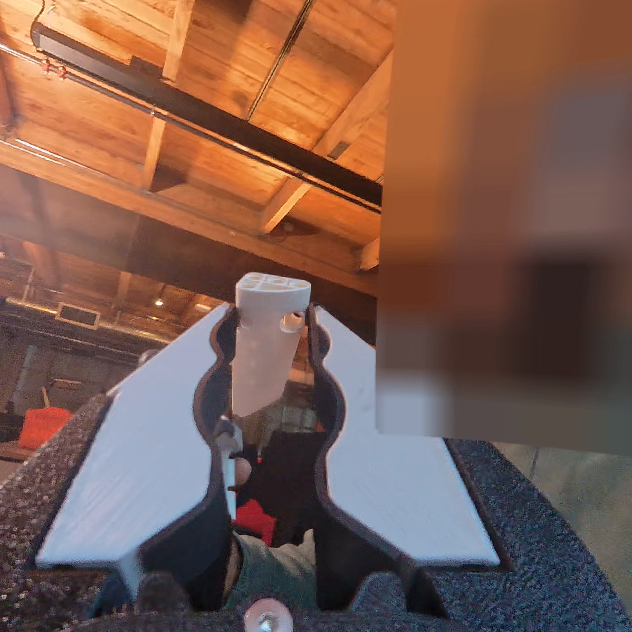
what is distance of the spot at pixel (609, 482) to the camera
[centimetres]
about 27.3 centimetres
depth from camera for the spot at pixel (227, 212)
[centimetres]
about 452.1 centimetres
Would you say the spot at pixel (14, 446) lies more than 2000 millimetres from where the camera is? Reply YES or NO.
YES
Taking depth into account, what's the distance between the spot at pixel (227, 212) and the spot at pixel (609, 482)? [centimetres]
about 455.4 centimetres
